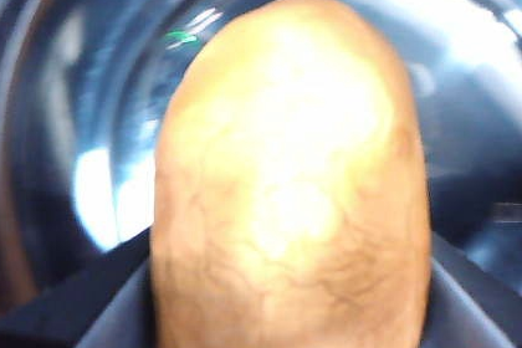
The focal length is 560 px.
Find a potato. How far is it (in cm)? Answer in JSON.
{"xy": [291, 239], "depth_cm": 7.8}
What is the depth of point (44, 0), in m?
0.149
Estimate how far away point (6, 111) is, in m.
0.154
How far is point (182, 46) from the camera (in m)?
0.172
